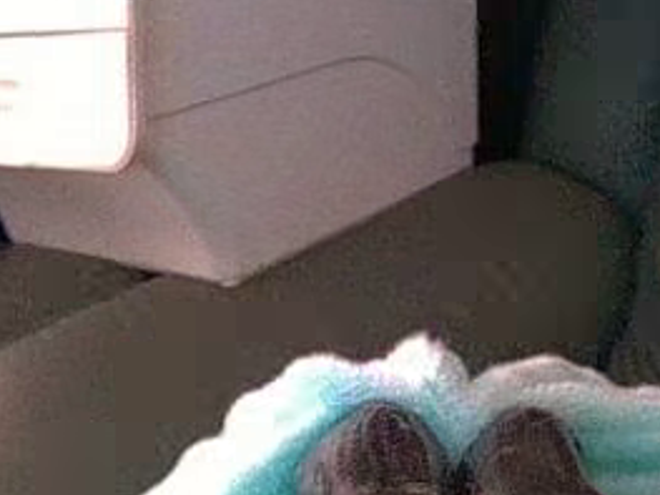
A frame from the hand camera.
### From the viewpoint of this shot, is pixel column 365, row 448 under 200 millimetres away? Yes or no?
Yes.

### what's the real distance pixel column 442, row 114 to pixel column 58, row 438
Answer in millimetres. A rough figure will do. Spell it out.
Four hundred fifty-seven millimetres.

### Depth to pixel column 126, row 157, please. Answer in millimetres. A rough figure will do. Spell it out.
Six hundred sixty-eight millimetres.

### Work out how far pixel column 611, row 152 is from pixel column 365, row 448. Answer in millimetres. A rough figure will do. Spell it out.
Eight hundred one millimetres.

